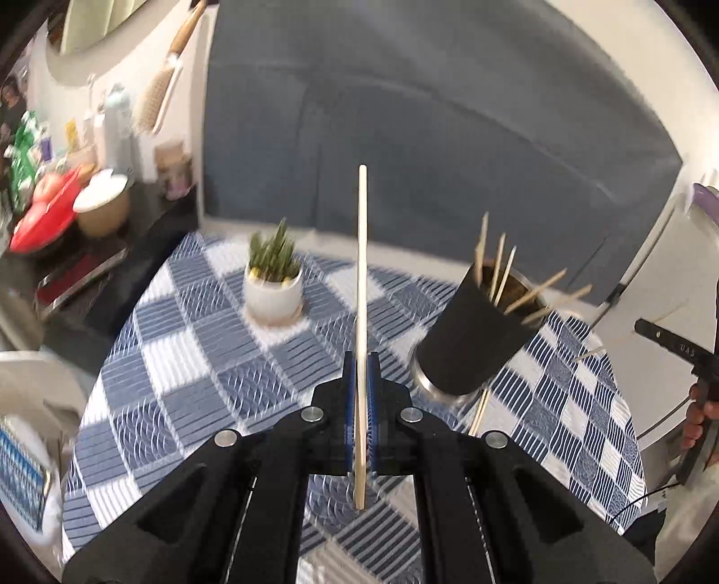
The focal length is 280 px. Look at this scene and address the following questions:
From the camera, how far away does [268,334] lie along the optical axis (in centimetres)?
34.9

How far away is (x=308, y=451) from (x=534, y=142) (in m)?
0.564

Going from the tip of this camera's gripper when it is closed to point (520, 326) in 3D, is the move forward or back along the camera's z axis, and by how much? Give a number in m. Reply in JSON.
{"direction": "forward", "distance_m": 0.108}

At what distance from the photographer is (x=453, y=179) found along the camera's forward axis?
452 mm

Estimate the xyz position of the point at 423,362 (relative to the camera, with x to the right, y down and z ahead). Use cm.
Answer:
(8.5, 9.0, 34.3)

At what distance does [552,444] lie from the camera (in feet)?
1.014

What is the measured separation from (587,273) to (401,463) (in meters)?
0.837

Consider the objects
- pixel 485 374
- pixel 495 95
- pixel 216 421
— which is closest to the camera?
pixel 216 421

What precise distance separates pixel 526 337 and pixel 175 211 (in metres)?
0.559

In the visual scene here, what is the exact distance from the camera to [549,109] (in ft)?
1.083

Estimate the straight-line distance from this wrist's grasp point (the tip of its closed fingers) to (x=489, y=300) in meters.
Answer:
0.173

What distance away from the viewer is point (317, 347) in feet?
1.164

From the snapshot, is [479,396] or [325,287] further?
[325,287]

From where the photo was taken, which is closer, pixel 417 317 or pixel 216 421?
pixel 216 421

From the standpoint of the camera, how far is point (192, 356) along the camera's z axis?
0.957 feet

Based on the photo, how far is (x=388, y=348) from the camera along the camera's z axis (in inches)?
15.07

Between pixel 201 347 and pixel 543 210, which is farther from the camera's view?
pixel 543 210

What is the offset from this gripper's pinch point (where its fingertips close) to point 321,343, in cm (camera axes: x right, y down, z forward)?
(-4.8, 3.3, 23.1)

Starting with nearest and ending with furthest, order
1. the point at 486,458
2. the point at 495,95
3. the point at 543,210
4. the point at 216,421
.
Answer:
the point at 486,458 < the point at 216,421 < the point at 495,95 < the point at 543,210

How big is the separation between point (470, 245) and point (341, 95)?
390mm

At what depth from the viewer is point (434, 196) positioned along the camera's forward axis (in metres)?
0.478

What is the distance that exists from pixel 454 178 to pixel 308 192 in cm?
26.8

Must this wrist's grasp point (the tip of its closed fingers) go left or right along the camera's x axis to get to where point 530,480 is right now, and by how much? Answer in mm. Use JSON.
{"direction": "right", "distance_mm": 43}

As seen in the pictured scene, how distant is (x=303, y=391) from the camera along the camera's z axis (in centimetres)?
30.5

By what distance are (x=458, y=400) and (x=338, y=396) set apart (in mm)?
308

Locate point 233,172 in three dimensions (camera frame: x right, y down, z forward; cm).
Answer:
(-23.1, -22.3, 44.2)

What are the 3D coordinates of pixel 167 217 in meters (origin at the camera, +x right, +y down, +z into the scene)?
(-0.327, -0.129, 0.379)
